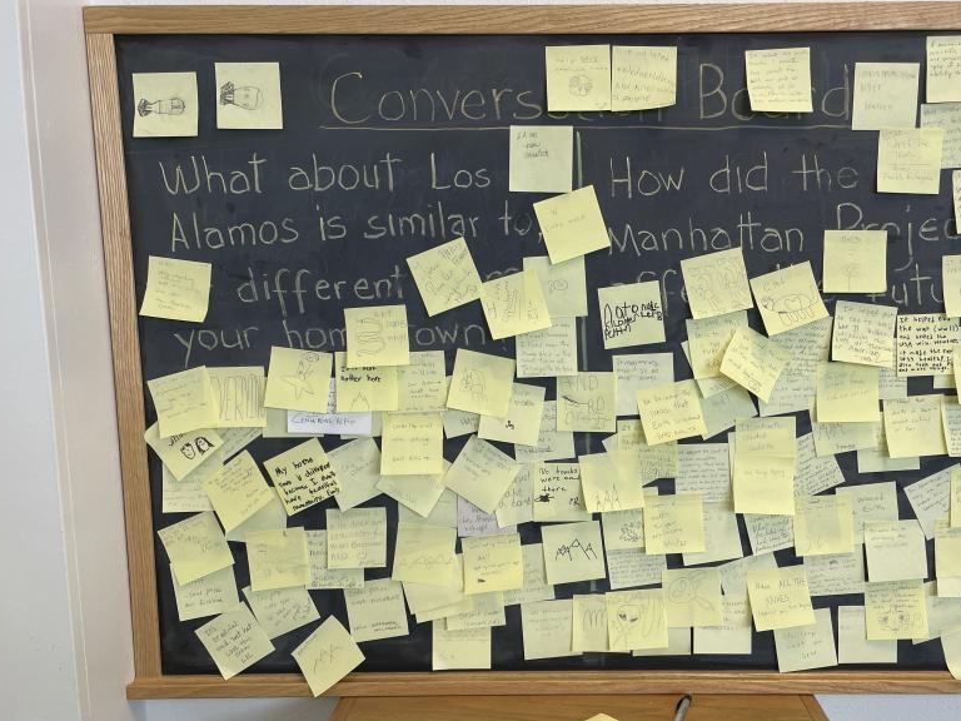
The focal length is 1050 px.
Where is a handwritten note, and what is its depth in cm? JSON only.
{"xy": [327, 656], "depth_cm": 132.6}
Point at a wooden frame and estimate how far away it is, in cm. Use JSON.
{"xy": [549, 24], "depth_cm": 123.1}
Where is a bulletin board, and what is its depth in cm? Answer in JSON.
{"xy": [453, 189], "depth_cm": 126.7}
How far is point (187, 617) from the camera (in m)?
1.323
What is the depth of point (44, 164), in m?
1.167
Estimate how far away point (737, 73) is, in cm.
124.9
